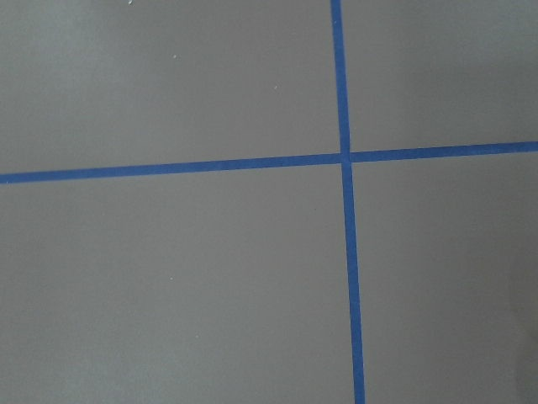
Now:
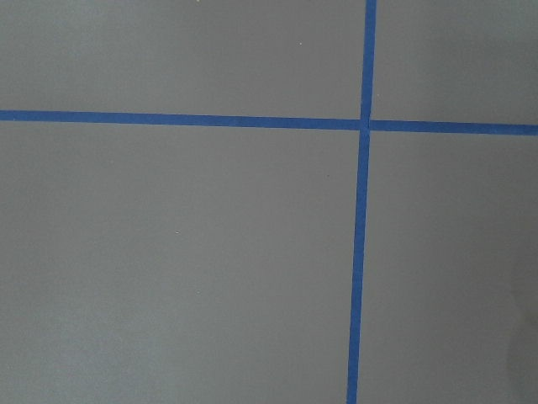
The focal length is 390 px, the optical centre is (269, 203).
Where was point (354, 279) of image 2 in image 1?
[351, 311]
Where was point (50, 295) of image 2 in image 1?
[51, 352]
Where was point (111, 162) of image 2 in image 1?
[103, 214]
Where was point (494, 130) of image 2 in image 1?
[472, 152]
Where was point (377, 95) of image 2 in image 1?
[354, 128]
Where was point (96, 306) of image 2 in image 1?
[96, 360]
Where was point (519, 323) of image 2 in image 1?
[523, 341]
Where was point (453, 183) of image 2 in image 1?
[438, 206]
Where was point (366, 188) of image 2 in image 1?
[353, 219]
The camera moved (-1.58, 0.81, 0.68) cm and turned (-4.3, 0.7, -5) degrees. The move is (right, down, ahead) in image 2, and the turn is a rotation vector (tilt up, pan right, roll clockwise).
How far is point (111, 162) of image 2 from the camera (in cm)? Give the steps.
In image 1: (103, 214)
Lens distortion: small
With the camera's turn undone = (103, 214) rotated by (4.3, -0.7, 5) degrees = (98, 170)
Shift in x = 98 - 111 = -13 px
Pixels from centre = 98 - 269 = -171 px
Depth = (focal length × move right - pixels from centre × move ahead) / shift = (390 × (-1.58) - (-171) × 0.68) / (-13) = (-616.2 - (-116.28)) / (-13) = -499.92 / (-13) = 38.5 cm
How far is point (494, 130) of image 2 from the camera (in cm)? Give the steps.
In image 1: (472, 152)
Lens distortion: small
With the camera's turn undone = (472, 152) rotated by (4.3, -0.7, 5) degrees = (473, 140)
Shift in x = 473 - 494 = -21 px
Pixels from centre = 473 - 269 = 204 px
Depth = (focal length × move right - pixels from centre × move ahead) / shift = (390 × (-1.58) - 204 × 0.68) / (-21) = (-616.2 - 138.72) / (-21) = -754.92 / (-21) = 35.9 cm
